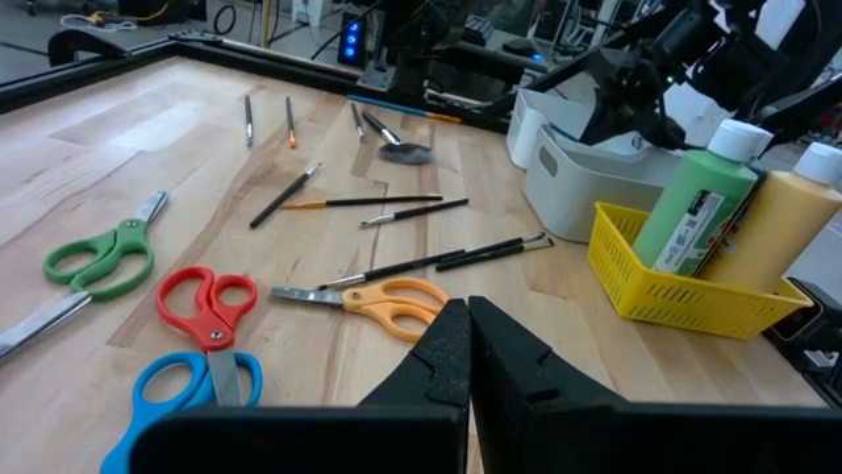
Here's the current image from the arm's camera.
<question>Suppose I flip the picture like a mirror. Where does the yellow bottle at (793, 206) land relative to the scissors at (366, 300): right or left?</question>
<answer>left</answer>
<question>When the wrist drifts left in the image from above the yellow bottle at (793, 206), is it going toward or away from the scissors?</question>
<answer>toward</answer>
